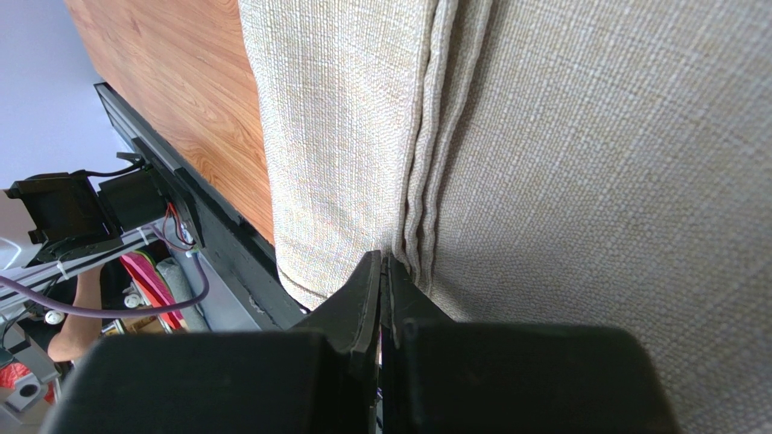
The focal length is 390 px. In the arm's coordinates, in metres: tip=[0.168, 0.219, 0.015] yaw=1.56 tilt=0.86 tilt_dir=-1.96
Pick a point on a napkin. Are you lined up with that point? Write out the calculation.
Napkin: at (588, 180)
Spot straight below the gripper: (391, 253)
Error right in the picture ≈ 0.061 m
Error up in the picture ≈ 0.059 m
Picture right, in the arm's axes = (cos(yaw), sin(yaw)) = (cos(1.56), sin(1.56)) = (0.011, 1.000)
Picture up, in the arm's axes = (-sin(yaw), cos(yaw)) = (-1.000, 0.011)
Move = error right * picture right + error up * picture up = 0.061 * (0.011, 1.000) + 0.059 * (-1.000, 0.011) = (-0.058, 0.062) m
New position = tip + move = (0.168, 0.219) + (-0.058, 0.062) = (0.110, 0.281) m
Length of the move = sqrt((-0.058)^2 + 0.062^2) = 0.085 m
Lined up (within 0.02 m)? 0.085 >= 0.02, so no
